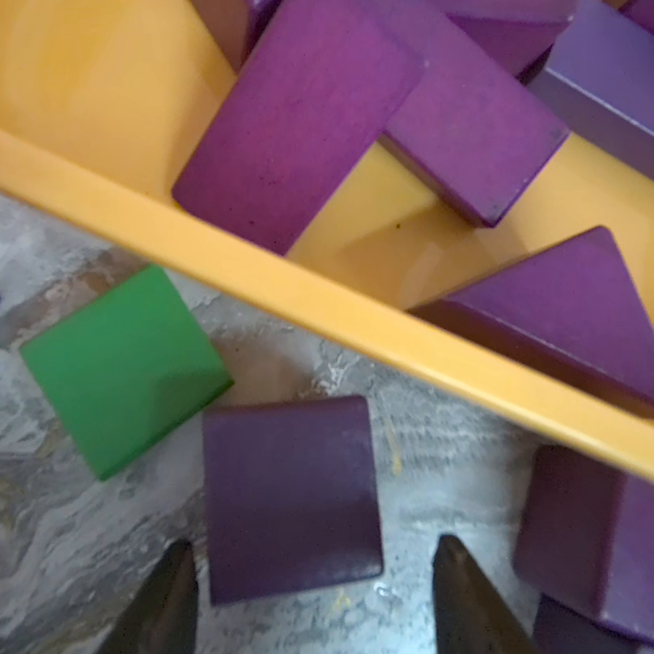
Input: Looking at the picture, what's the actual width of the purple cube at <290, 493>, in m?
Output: 0.030 meters.
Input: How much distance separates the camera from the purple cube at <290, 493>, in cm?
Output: 9.4 centimeters.
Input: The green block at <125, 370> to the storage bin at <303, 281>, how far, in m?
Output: 0.059 meters.
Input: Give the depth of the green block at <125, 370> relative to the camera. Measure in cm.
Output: 10.6 centimeters.
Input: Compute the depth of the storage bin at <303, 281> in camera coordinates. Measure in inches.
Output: 2.5 inches.
